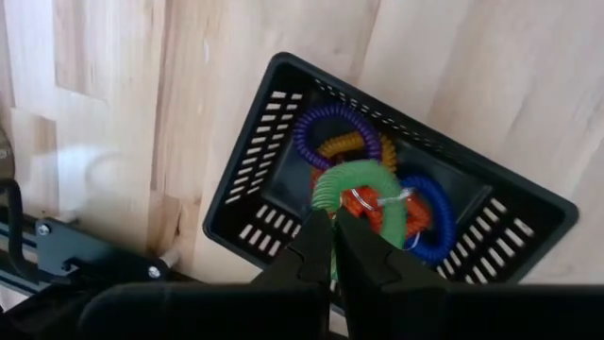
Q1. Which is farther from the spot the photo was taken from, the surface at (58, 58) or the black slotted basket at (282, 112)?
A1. the surface at (58, 58)

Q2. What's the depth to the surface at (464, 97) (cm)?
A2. 18.1 cm

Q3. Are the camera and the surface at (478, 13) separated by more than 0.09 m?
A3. yes

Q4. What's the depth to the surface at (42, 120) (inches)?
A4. 10.3 in

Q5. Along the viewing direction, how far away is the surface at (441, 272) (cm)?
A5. 19.9 cm

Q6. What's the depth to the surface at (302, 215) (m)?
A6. 0.224 m

